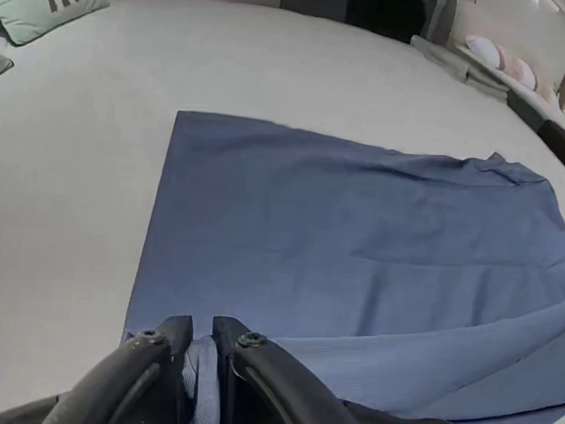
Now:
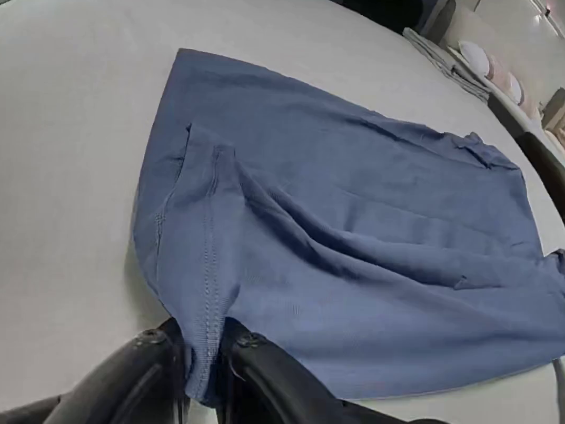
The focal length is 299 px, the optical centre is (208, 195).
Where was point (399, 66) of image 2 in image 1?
[413, 85]
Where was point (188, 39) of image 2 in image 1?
[187, 99]
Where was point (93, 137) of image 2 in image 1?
[89, 245]
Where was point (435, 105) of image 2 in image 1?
[455, 124]
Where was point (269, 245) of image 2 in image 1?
hidden
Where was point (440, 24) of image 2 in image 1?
[444, 23]
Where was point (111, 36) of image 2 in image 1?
[104, 109]
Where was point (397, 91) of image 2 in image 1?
[415, 118]
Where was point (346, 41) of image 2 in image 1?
[355, 68]
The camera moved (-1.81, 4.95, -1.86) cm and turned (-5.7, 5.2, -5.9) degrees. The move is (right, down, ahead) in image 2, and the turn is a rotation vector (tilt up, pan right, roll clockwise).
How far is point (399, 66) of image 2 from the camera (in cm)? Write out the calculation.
Match in image 1: (413, 85)
Lens distortion: too large to triangulate
Estimated depth ≈ 56.6 cm
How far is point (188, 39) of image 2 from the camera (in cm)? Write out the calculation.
Match in image 1: (187, 99)
Lens distortion: too large to triangulate
Estimated depth ≈ 35.3 cm
